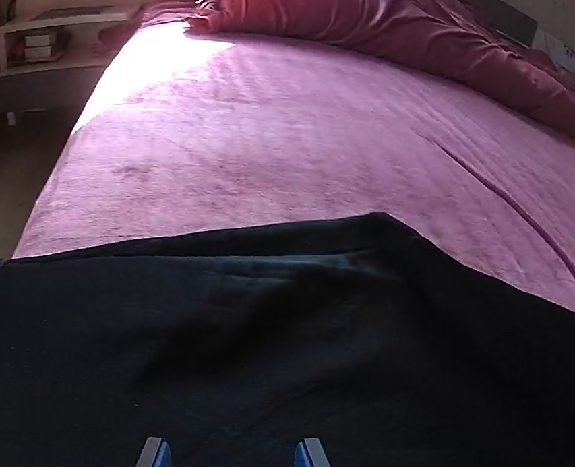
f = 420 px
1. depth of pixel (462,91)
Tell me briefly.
Somewhere near 104.0 centimeters.
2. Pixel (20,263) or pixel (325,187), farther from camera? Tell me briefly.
Probably pixel (325,187).
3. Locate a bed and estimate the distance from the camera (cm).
(309,137), 47.9 centimeters
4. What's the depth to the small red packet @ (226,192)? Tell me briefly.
I can't answer that: there isn't a small red packet in the photo.
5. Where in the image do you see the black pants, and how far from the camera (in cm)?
(241,379), 20.3 centimeters
